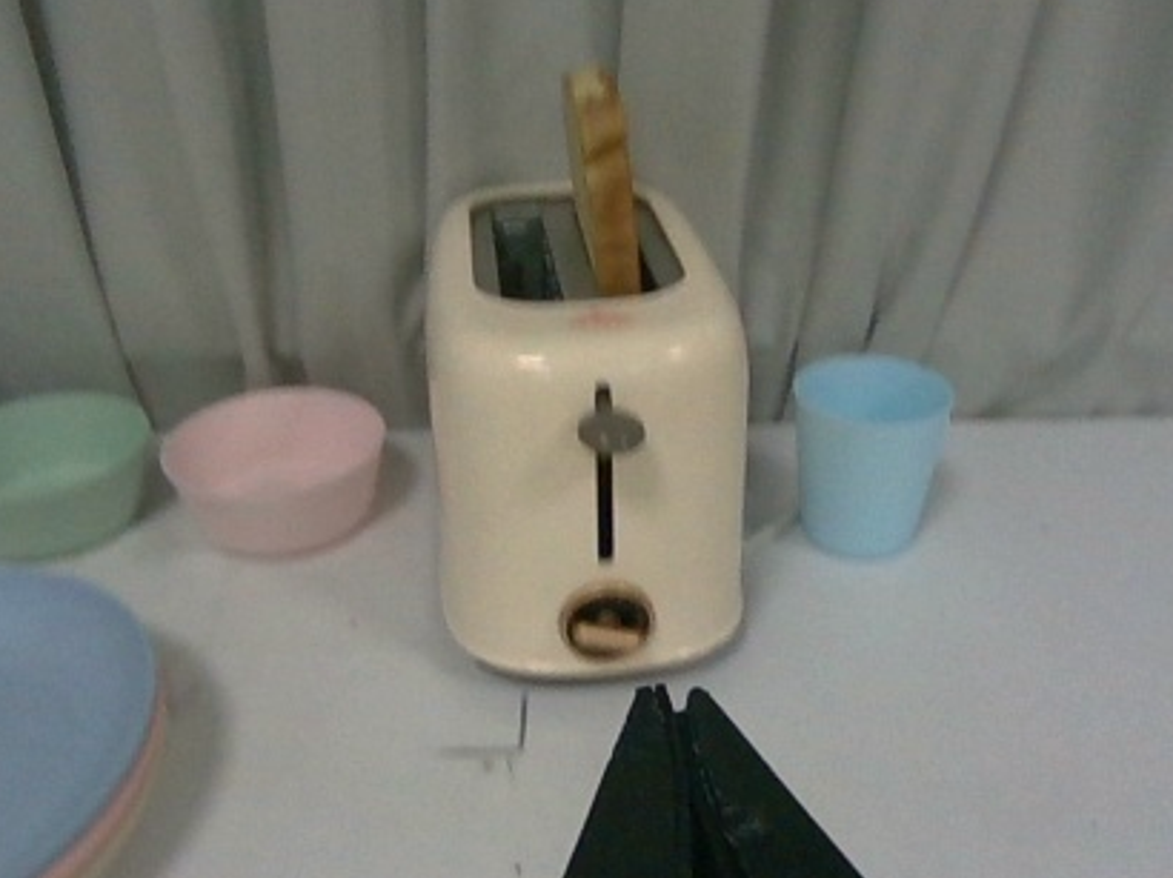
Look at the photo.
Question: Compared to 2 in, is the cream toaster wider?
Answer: yes

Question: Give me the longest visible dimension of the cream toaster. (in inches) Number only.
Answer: 7.7

